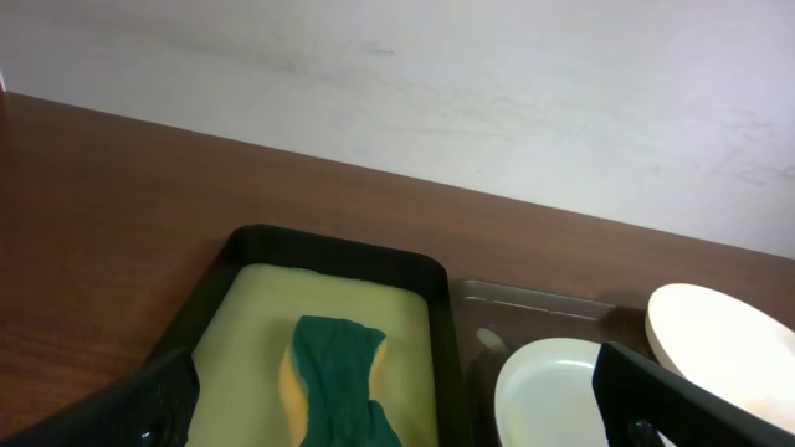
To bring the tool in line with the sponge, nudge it left.
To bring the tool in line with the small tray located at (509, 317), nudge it right.
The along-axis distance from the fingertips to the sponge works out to 0.133 meters.
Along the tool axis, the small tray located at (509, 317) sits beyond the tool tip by 0.240 meters.
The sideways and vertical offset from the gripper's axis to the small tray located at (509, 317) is 0.108 meters right and 0.180 meters down.
